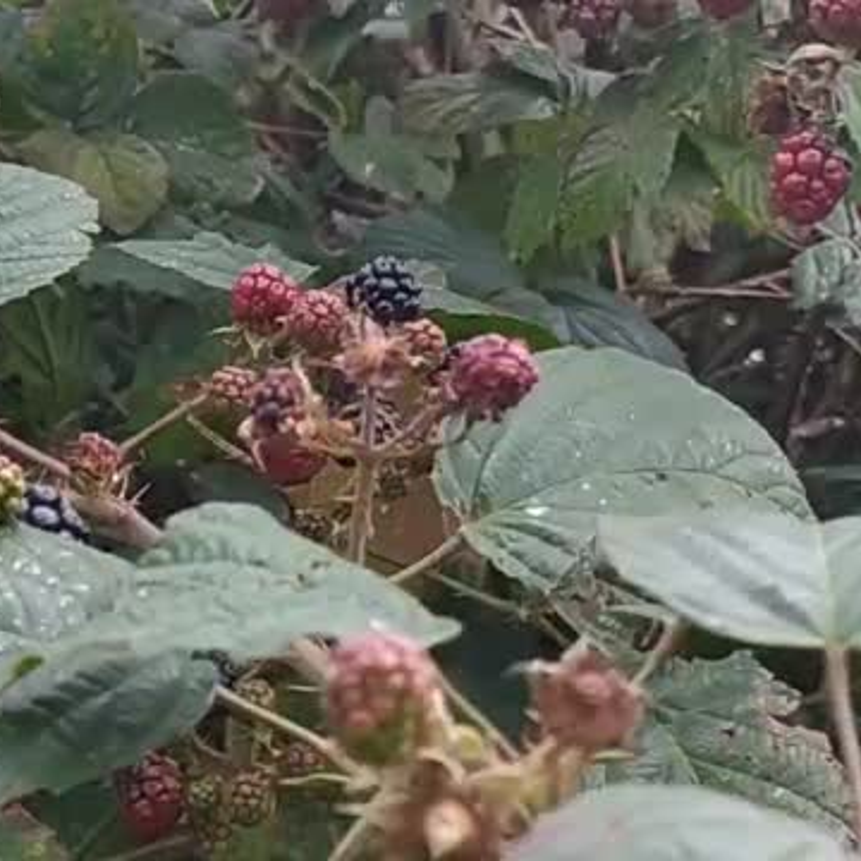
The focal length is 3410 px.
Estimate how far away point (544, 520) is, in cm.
53.9
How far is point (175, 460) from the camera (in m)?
0.673
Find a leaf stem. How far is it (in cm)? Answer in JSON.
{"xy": [288, 730], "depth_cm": 47.0}
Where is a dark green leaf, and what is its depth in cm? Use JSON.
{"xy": [840, 575], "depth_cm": 44.0}
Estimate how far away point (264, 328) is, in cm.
56.2
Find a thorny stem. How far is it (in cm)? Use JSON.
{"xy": [89, 508], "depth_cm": 52.0}
